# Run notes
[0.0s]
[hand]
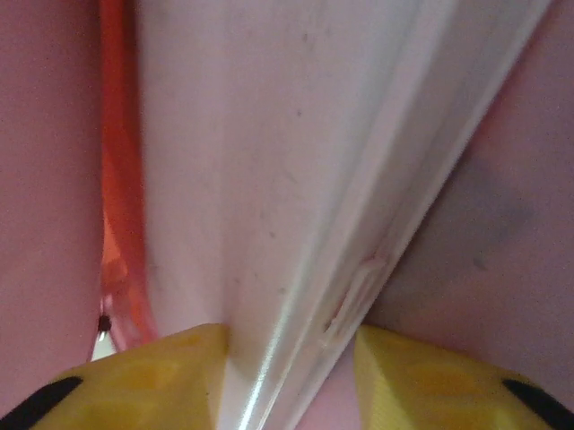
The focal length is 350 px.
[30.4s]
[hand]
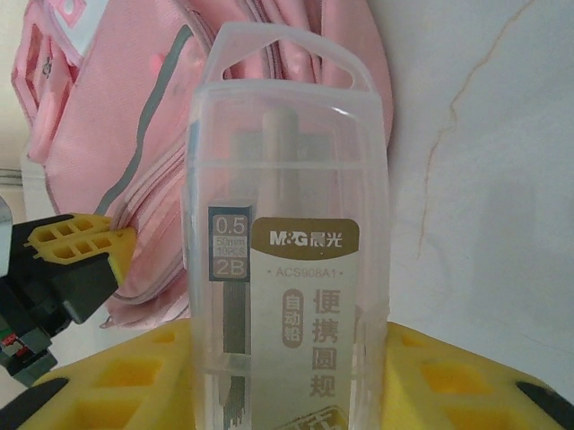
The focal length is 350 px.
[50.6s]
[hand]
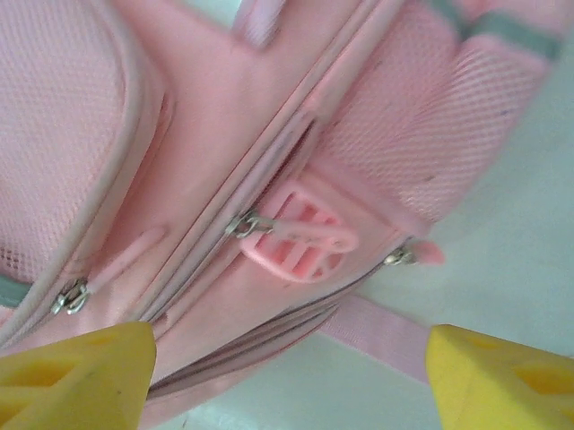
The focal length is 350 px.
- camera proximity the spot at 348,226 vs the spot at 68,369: The spot at 68,369.
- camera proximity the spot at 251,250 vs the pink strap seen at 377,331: The spot at 251,250.
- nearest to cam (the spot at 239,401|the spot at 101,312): The spot at 101,312.
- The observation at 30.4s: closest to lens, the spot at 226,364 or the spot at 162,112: The spot at 226,364.
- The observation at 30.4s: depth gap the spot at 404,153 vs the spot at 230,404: 127 millimeters.
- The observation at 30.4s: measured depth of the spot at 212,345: 80 millimeters.
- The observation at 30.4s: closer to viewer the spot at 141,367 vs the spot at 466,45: The spot at 141,367.
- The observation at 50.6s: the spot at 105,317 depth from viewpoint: 123 millimeters.
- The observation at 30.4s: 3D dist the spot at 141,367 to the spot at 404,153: 180 millimeters.
